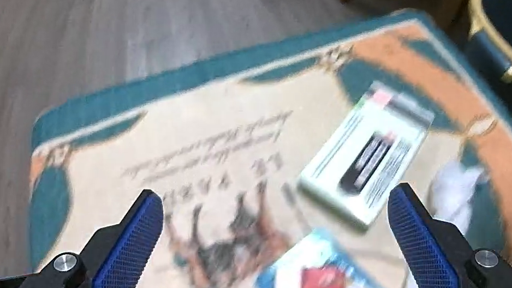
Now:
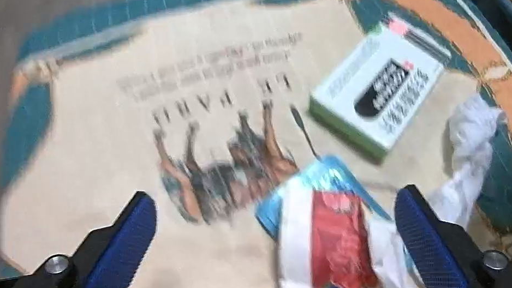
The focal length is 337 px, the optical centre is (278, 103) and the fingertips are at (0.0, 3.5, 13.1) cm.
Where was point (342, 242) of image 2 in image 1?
out of view
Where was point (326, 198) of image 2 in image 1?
[312, 274]
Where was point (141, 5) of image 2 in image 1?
[141, 90]
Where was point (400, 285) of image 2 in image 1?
out of view
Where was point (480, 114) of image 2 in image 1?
[460, 178]
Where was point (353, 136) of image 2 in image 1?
[339, 211]
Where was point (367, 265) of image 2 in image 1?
out of view
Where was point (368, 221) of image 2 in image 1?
out of view
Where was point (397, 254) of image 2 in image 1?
out of view
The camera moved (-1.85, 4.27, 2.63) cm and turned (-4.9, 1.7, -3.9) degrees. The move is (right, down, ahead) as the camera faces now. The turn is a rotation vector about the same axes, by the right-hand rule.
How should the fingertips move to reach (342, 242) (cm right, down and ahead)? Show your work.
In image 1: out of view, so can't triangulate
Depth by eye ~ 17.4 cm
Right of the camera ~ 3.6 cm
Down from the camera ~ 7.8 cm
Offset = (right, down, depth) - fingertips = (3.6, 7.8, 17.4) - (0.0, 3.5, 13.1) = (3.6, 4.3, 4.3) cm
Is that point where the fingertips would close? no
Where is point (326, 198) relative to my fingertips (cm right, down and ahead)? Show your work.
In image 1: (312, 274)
Lens distortion: too large to triangulate
Depth by eye ~ 18.8 cm
Right of the camera ~ 2.8 cm
Down from the camera ~ 5.5 cm
Offset = (right, down, depth) - fingertips = (2.8, 5.5, 18.8) - (0.0, 3.5, 13.1) = (2.8, 2.0, 5.7) cm
Is that point where the fingertips would close? no
